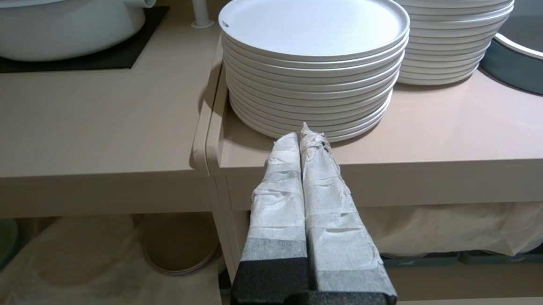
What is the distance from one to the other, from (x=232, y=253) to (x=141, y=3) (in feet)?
1.705

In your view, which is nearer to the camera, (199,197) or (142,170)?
(142,170)

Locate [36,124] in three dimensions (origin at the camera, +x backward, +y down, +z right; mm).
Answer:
(-443, -40, -344)

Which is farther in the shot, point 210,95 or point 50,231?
point 50,231

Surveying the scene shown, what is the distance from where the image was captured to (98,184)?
37.9cm

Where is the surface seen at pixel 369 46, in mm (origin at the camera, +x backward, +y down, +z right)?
(-324, -114, 105)

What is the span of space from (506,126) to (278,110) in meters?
0.323

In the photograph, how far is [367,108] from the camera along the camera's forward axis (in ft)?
1.195

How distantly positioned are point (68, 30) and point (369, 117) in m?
0.553

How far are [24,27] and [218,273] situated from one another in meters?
0.607

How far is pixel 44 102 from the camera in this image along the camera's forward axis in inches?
19.16

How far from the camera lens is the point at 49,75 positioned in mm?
552

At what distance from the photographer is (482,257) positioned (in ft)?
2.400

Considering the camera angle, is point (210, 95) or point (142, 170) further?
point (210, 95)

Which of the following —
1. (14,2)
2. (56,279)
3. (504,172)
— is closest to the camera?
(504,172)

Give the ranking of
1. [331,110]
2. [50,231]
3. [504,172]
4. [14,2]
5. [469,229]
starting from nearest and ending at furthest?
[331,110] < [504,172] < [14,2] < [469,229] < [50,231]

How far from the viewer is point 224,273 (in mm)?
715

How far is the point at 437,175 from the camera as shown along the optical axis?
38.1cm

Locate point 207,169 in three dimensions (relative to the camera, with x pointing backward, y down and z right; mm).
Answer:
(-365, 21, -77)

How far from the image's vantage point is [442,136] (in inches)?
15.70

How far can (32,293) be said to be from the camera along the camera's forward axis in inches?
27.42

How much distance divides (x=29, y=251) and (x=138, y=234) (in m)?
0.272

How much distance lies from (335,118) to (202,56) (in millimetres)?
340
